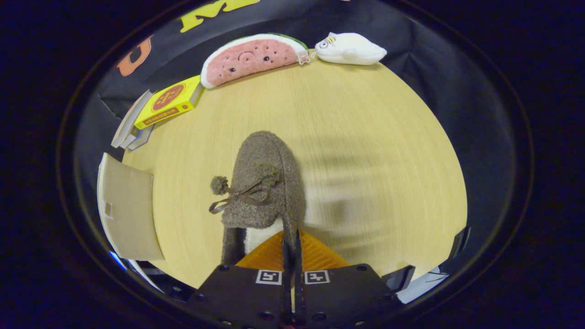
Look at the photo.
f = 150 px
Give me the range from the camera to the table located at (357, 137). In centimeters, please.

about 23.0 cm

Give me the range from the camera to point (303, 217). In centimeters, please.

about 19.3 cm

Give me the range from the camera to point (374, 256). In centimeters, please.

about 16.0 cm

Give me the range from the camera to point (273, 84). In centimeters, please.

about 29.6 cm

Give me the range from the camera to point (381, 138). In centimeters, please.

about 22.7 cm

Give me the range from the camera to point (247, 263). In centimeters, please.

about 7.4 cm

